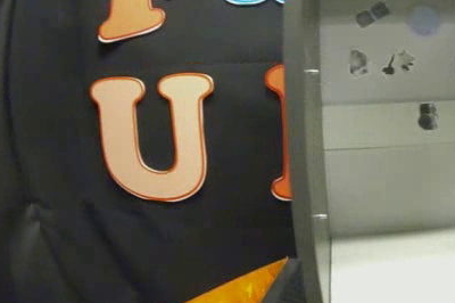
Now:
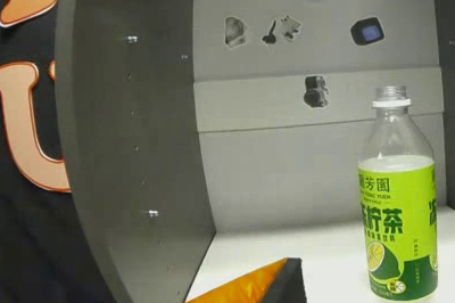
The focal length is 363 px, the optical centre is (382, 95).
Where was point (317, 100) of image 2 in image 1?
[429, 124]
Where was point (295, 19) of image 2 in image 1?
[410, 54]
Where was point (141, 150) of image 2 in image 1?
[314, 163]
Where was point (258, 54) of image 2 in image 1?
[379, 83]
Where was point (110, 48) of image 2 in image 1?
[304, 78]
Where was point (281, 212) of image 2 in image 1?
[392, 219]
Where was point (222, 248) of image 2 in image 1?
[341, 250]
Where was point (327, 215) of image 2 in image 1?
[433, 222]
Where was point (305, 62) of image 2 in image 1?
[418, 91]
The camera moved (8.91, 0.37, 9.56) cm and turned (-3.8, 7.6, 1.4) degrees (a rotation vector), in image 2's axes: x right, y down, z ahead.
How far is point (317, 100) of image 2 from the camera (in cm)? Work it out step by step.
Same point in image 1: (429, 124)
Lens distortion: too large to triangulate
Depth by eye ≈ 49.3 cm
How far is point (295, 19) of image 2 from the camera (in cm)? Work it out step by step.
Same point in image 1: (410, 54)
Lens distortion: too large to triangulate
Depth by eye ≈ 49.8 cm
